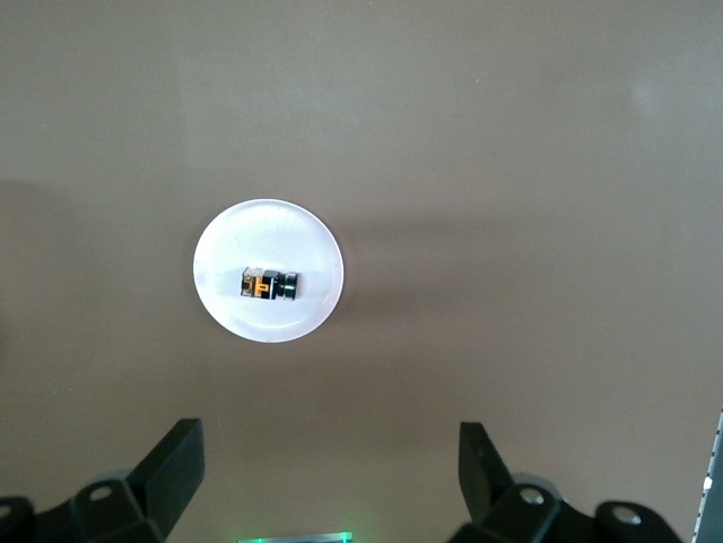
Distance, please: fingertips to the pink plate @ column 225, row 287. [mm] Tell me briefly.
The distance separating the pink plate @ column 225, row 287 from the fingertips is 430mm.
